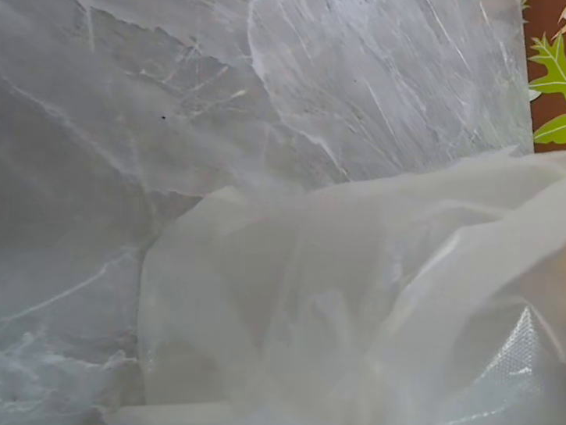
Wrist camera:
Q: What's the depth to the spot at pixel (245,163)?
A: About 33.3 centimetres.
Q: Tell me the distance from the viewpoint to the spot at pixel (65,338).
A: About 26.3 centimetres.
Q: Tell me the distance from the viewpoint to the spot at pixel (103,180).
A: About 28.0 centimetres.
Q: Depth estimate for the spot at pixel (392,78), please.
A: About 44.6 centimetres.
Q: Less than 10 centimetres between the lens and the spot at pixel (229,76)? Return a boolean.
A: False
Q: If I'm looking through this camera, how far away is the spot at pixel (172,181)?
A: About 30.3 centimetres.
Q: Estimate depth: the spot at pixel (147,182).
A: About 29.4 centimetres.
